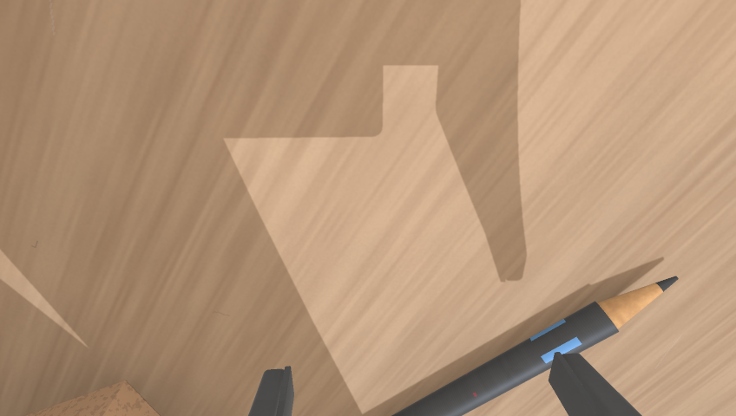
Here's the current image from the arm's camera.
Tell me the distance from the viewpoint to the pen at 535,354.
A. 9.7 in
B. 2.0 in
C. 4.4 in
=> C. 4.4 in
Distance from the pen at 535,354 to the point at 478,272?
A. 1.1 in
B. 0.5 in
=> A. 1.1 in
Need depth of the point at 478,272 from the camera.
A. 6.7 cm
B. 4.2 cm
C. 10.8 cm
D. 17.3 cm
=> C. 10.8 cm
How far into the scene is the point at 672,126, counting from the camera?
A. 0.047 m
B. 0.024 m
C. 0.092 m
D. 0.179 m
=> C. 0.092 m
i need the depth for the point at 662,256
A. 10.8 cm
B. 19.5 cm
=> A. 10.8 cm
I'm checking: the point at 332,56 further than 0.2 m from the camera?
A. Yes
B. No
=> B. No
